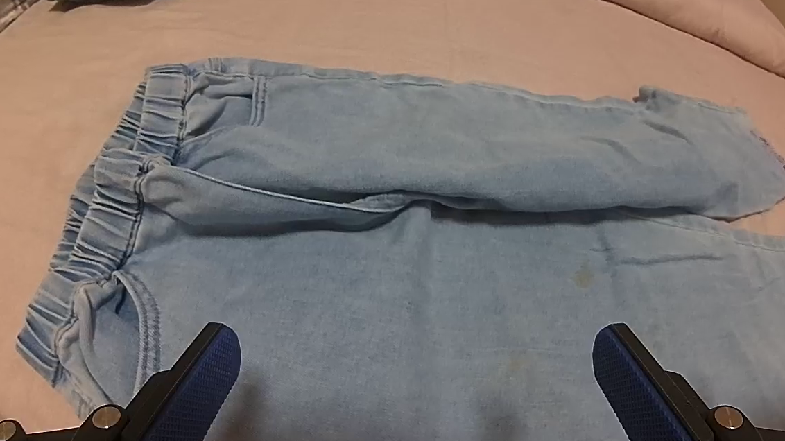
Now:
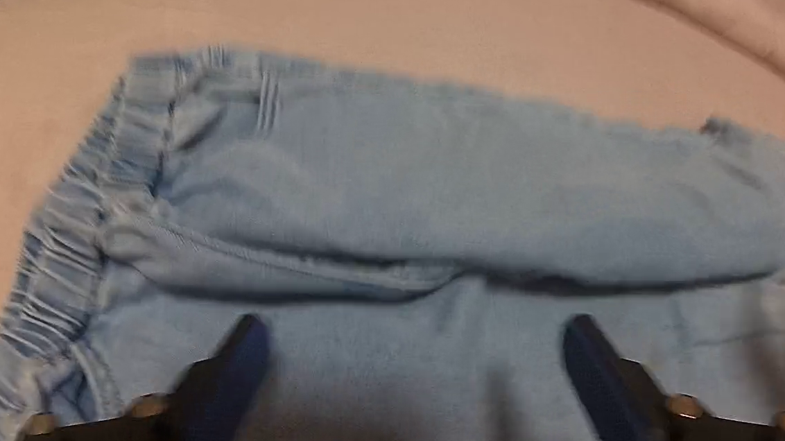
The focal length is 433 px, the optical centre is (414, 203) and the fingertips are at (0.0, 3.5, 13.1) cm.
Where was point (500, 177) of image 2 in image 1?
[440, 135]
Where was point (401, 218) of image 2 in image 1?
[363, 163]
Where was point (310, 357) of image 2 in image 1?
[300, 266]
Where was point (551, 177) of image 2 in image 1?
[488, 137]
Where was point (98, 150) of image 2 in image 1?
[126, 136]
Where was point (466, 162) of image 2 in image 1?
[415, 128]
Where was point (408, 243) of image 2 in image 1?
[368, 180]
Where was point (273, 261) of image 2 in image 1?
[273, 194]
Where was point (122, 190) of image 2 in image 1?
[152, 157]
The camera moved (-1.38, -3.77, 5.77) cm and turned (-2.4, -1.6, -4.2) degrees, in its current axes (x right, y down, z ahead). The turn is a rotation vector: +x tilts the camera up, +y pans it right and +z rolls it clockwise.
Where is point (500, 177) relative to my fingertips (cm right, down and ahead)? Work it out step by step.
Match in image 1: (440, 135)
Lens distortion: small
With the camera's turn undone = (440, 135) rotated by (2.4, 1.6, 4.2) degrees = (458, 119)
Disparity in y = 119 − 177 = -58 px
Pixels from centre = 119 − 203 = -84 px
Depth = (focal length × move down − pixels from centre × move ahead) ÷ disparity = (433 × (-3.77) − (-84) × 5.77) ÷ (-58) = (-1632.41 − (-484.68)) ÷ (-58) = -1147.73 ÷ (-58) = 19.8 cm
Right of the camera = (x − centre x) × depth ÷ focal length = (500 − 414) × 19.8 ÷ 433 = 3.9 cm
Down from the camera = (y − centre y) × depth ÷ focal length = (177 − 203) × 19.8 ÷ 433 = -1.2 cm
From the fingertips = (right, down, depth) − fingertips = (3.9, -1.2, 19.8) − (0.0, 3.5, 13.1) = (3.9, -4.7, 6.7) cm
Between the fingers? no
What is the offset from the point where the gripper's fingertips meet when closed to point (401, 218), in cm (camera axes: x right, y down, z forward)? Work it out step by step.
Match in image 1: (363, 163)
Lens distortion: small
With the camera's turn undone = (363, 163) rotated by (2.4, 1.6, 4.2) degrees = (379, 142)
Disparity in y = 142 − 218 = -76 px
Pixels from centre = 142 − 203 = -61 px
Depth = (focal length × move down − pixels from centre × move ahead) ÷ disparity = (433 × (-3.77) − (-61) × 5.77) ÷ (-76) = (-1632.41 − (-351.97)) ÷ (-76) = -1280.44 ÷ (-76) = 16.8 cm
Right of the camera = (x − centre x) × depth ÷ focal length = (401 − 414) × 16.8 ÷ 433 = -0.5 cm
Down from the camera = (y − centre y) × depth ÷ focal length = (218 − 203) × 16.8 ÷ 433 = 0.6 cm
From the fingertips = (right, down, depth) − fingertips = (-0.5, 0.6, 16.8) − (0.0, 3.5, 13.1) = (-0.5, -2.9, 3.7) cm
Between the fingers? no
